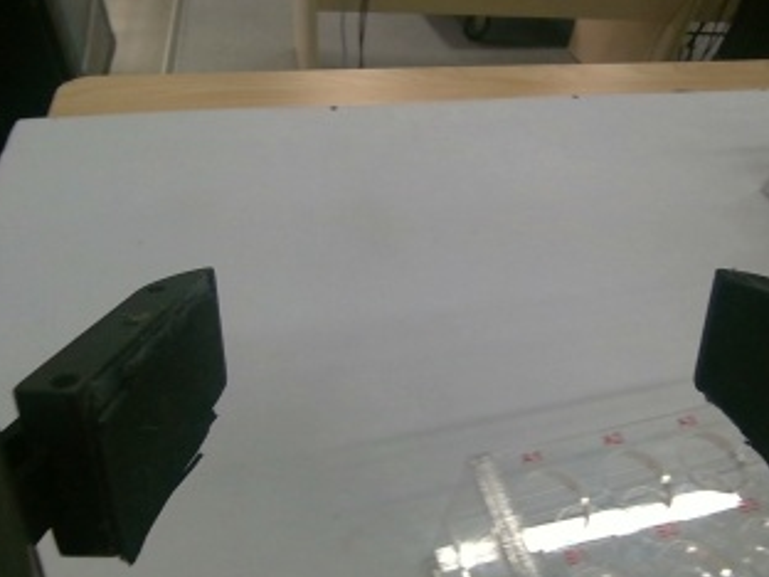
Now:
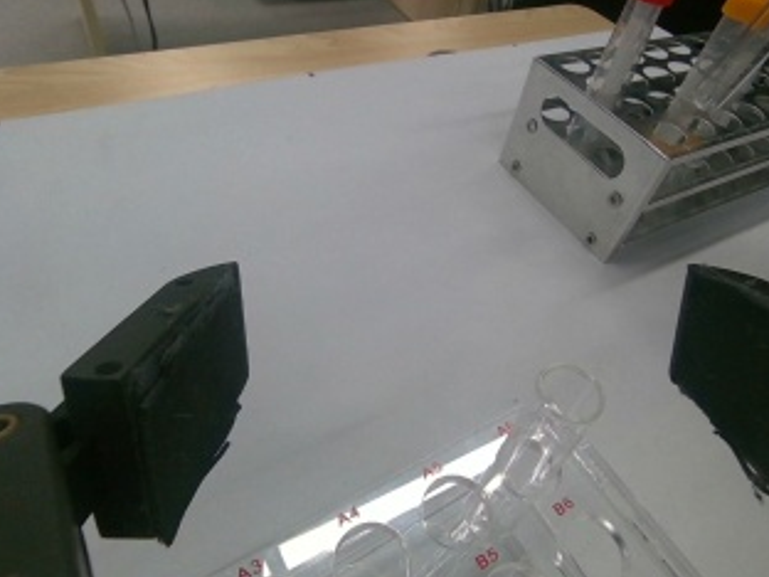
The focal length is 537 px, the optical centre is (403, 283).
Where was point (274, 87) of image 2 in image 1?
[544, 104]
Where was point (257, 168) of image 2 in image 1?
[539, 167]
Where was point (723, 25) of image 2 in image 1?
out of view
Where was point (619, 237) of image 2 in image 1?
out of view
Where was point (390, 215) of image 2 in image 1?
[661, 222]
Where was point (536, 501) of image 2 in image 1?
out of view
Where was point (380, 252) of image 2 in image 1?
[656, 251]
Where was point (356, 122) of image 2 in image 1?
[619, 140]
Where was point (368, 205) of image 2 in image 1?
[640, 211]
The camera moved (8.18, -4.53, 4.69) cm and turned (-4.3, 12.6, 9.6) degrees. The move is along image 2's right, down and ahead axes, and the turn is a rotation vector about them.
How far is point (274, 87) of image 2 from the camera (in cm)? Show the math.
Match in image 1: (544, 104)
Lens distortion: small
Corrected for the turn = (544, 104) rotated by (4.3, -12.6, -9.6) degrees = (391, 52)
Parallax in x = 391 - 274 = 117 px
Pixels from centre = 391 - 403 = -12 px
Depth = (focal length × move right - pixels from centre × move ahead) / parallax = (537 × 8.18 - (-12) × 4.69) / 117 = (4392.66 - (-56.28)) / 117 = 4448.94 / 117 = 38.0 cm
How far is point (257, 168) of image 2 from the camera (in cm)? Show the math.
Match in image 1: (539, 167)
Lens distortion: small
Corrected for the turn = (539, 167) rotated by (4.3, -12.6, -9.6) degrees = (396, 117)
Parallax in x = 396 - 257 = 139 px
Pixels from centre = 396 - 403 = -7 px
Depth = (focal length × move right - pixels from centre × move ahead) / parallax = (537 × 8.18 - (-7) × 4.69) / 139 = (4392.66 - (-32.83)) / 139 = 4425.49 / 139 = 31.8 cm
